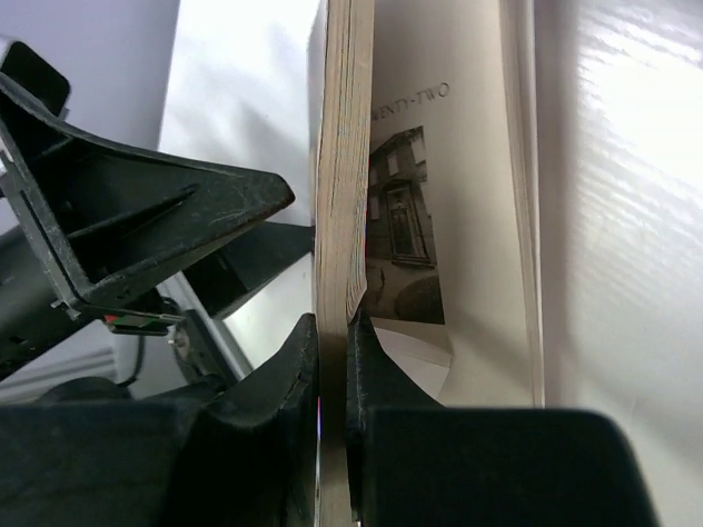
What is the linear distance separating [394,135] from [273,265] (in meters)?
0.100

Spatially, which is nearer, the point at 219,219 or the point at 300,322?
the point at 300,322

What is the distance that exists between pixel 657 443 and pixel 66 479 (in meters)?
0.170

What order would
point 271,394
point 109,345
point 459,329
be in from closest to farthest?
point 271,394 → point 459,329 → point 109,345

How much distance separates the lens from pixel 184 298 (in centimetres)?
42.3

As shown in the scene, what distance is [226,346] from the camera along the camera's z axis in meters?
0.374

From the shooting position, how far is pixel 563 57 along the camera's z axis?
15.2 cm

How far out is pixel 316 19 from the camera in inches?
9.55

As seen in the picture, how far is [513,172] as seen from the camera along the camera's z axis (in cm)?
16.8

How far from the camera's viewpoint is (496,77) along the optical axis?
169mm

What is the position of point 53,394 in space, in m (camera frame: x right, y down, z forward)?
(-0.200, 0.088, 0.293)

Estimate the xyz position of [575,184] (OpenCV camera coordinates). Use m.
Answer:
(0.079, -0.028, 0.154)

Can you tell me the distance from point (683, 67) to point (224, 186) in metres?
0.155

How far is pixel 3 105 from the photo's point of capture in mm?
159

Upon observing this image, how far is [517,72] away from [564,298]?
8.6 cm

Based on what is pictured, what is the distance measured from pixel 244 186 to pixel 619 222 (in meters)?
0.133

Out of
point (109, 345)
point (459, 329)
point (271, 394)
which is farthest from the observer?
point (109, 345)

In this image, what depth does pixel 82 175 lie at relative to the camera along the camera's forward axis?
0.169m

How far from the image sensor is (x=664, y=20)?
0.130 m

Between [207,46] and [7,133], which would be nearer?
[7,133]

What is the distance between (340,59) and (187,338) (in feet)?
1.181

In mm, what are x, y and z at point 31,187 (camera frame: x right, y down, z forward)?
(-112, -27, 152)

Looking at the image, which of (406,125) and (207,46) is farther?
(207,46)
